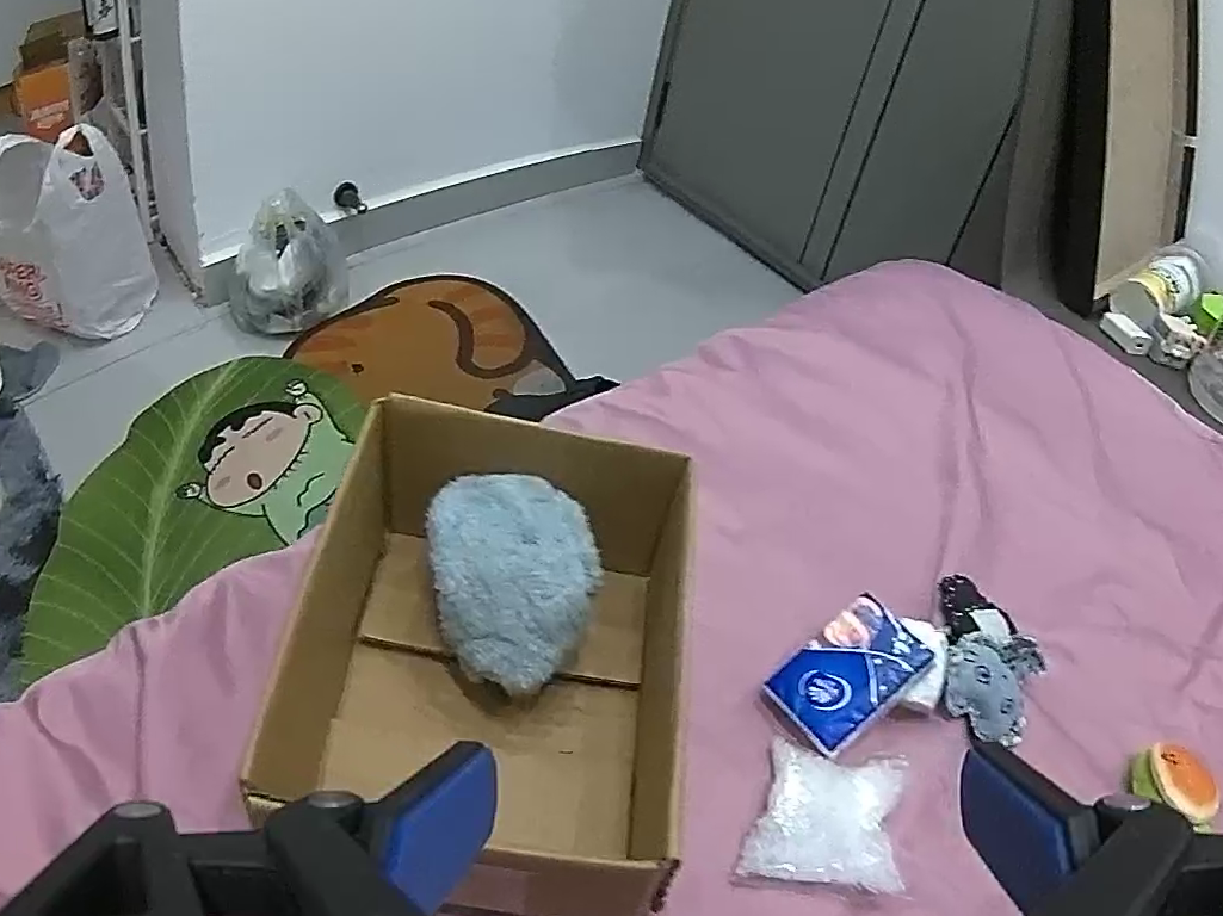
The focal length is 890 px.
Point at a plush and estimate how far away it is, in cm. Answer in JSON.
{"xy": [514, 585], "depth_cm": 37.1}
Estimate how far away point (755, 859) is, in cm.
38.7
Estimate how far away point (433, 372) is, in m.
1.208
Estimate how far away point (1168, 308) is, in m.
0.864
